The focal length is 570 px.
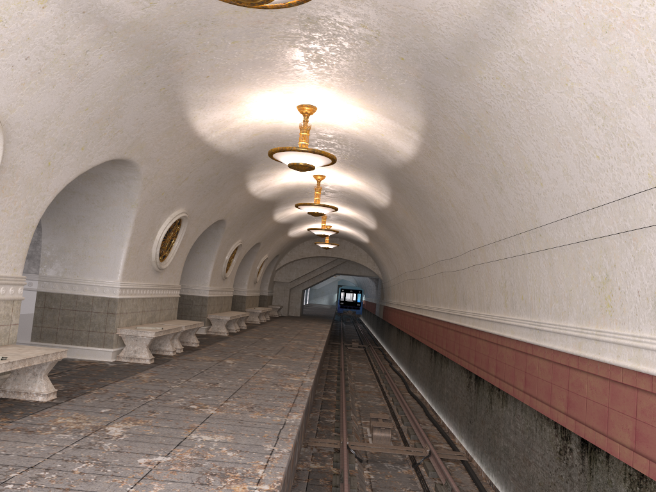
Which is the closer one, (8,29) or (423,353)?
(8,29)

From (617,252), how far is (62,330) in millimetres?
7839

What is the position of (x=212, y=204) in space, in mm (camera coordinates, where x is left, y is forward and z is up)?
(2410, 11843, 875)

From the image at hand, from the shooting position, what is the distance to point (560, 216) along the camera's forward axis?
522 centimetres

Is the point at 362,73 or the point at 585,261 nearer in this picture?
the point at 585,261

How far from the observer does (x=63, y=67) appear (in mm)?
5130

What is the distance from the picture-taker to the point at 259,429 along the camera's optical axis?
17.5ft

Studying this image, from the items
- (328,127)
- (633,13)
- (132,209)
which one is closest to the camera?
(633,13)

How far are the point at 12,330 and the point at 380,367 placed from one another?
1378cm

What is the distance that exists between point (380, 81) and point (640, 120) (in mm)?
3594

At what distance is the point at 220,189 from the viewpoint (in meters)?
11.5

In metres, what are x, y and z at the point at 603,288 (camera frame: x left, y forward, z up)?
(-2.23, 4.60, -0.34)

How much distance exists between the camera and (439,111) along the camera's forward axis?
6497 millimetres

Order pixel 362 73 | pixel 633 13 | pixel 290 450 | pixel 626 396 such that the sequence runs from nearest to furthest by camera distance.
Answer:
pixel 633 13
pixel 626 396
pixel 290 450
pixel 362 73

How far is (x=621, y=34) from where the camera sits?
333cm

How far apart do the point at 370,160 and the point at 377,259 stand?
15.2 m

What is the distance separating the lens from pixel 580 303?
5.03 m

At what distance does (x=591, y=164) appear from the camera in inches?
172

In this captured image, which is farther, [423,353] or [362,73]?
[423,353]

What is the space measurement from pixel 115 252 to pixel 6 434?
15.2 ft

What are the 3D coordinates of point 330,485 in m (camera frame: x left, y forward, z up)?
(-0.04, 6.99, -2.95)

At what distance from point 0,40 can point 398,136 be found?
208 inches

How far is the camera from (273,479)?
3980 millimetres
